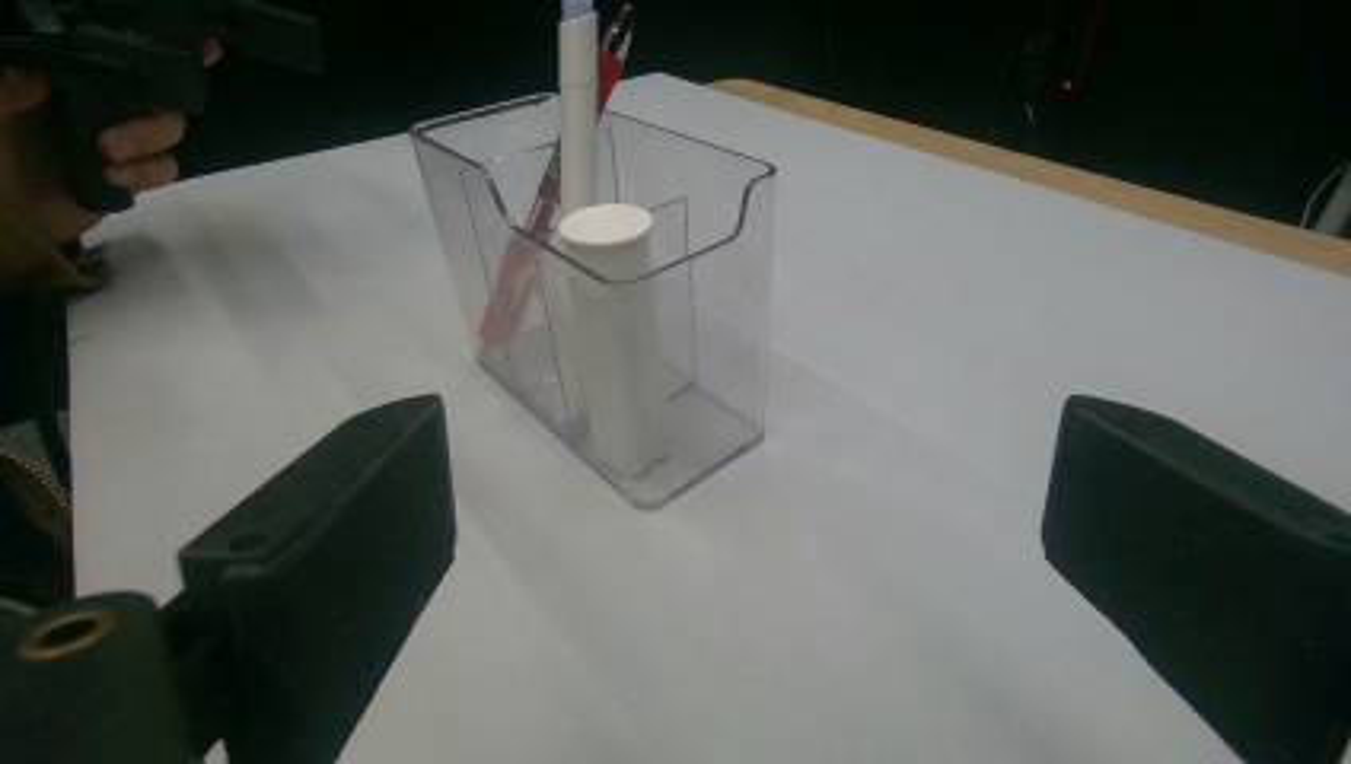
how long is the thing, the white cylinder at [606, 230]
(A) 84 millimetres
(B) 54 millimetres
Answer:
(A) 84 millimetres
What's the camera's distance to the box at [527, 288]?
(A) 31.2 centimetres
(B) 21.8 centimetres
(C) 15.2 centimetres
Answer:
(B) 21.8 centimetres
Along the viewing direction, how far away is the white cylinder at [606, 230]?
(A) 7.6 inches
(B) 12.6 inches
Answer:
(A) 7.6 inches
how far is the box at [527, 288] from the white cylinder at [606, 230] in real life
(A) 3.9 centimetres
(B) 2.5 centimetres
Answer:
(A) 3.9 centimetres
